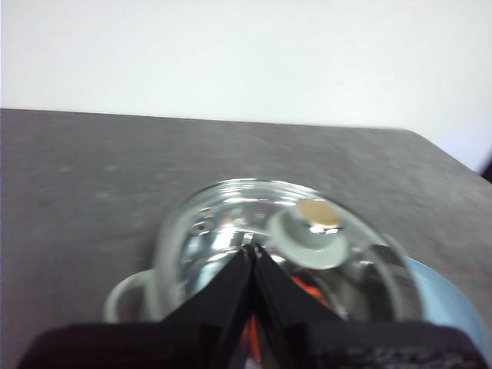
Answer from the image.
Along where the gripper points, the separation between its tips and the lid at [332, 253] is 13.1 centimetres.
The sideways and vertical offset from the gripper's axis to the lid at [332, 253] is 6.5 centimetres right and 7.9 centimetres down.
